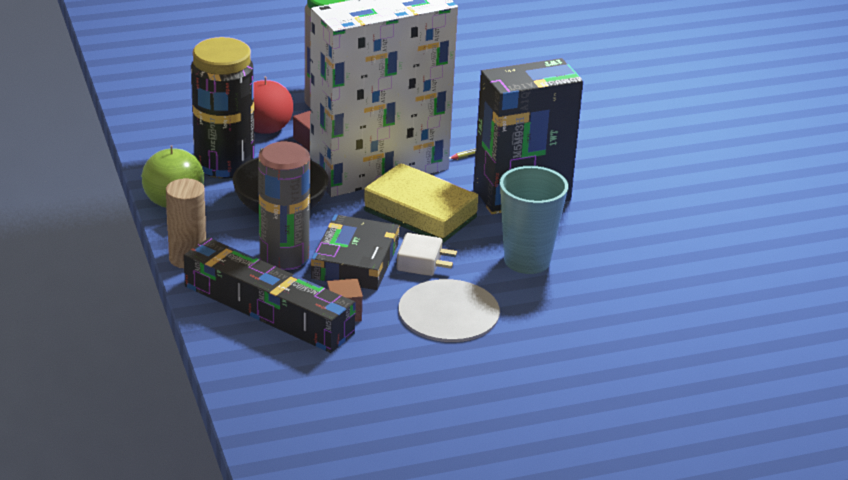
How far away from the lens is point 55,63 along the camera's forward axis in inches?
147.48

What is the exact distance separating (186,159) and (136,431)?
2.986 ft

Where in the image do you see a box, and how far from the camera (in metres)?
(270, 294), 1.807 metres

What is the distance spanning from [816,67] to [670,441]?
2.662ft

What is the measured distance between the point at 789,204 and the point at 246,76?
0.636 metres

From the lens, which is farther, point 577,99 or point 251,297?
point 577,99

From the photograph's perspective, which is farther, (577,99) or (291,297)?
(577,99)

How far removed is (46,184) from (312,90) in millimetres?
1468

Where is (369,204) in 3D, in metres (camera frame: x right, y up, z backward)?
(-0.061, 0.040, -2.004)

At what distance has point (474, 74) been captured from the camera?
229.0 centimetres

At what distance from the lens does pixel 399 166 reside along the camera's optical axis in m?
2.037

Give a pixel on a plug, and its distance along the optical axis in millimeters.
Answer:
(422,255), 1906 millimeters

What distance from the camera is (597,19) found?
7.980 ft

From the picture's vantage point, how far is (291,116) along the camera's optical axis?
2.183 metres

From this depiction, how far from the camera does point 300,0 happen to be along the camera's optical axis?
96.20 inches

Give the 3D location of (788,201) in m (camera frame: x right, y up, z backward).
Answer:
(0.419, 0.044, -2.068)

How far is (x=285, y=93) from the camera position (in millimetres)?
2125

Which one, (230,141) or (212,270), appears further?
(230,141)

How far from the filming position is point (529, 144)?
1984 millimetres
